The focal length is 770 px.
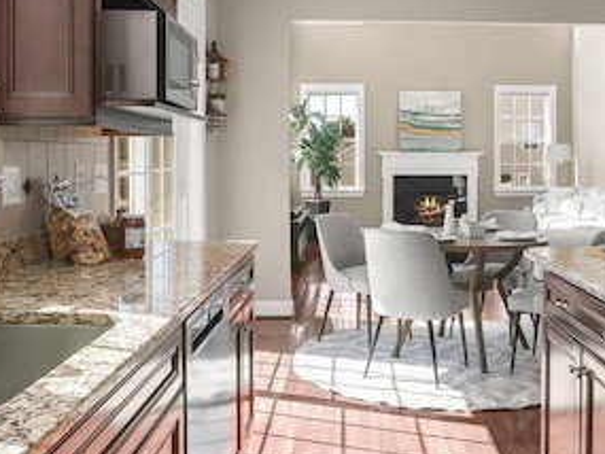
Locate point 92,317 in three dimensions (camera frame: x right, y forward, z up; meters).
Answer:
(-0.46, 1.82, -0.19)

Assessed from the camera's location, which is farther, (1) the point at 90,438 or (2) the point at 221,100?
(2) the point at 221,100

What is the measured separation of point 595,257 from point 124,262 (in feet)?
5.35

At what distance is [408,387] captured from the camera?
420cm

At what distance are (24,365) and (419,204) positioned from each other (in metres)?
8.58

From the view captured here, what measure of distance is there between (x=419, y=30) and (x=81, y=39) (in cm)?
827

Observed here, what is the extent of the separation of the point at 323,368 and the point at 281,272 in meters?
1.62

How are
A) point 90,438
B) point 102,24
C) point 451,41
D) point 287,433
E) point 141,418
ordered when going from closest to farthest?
point 90,438
point 141,418
point 102,24
point 287,433
point 451,41

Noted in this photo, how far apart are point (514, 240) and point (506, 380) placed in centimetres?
85

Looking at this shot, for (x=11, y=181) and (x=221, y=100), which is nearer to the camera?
(x=11, y=181)

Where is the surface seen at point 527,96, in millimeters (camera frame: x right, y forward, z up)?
(3024, 10017, 1748)

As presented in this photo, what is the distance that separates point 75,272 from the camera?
2461 millimetres

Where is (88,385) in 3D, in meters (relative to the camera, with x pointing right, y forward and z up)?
(-0.33, 1.29, -0.24)

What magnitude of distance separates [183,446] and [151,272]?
63 centimetres

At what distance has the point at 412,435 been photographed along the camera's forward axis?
11.7 feet

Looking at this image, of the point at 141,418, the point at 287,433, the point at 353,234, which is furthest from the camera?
the point at 353,234

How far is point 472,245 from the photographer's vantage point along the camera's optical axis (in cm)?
444

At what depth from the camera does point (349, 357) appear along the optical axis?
4.80m

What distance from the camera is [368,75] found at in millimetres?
10027

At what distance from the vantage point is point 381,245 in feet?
13.8

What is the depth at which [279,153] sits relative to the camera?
6.02 m

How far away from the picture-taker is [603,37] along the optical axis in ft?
29.7

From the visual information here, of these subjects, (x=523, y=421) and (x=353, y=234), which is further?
(x=353, y=234)
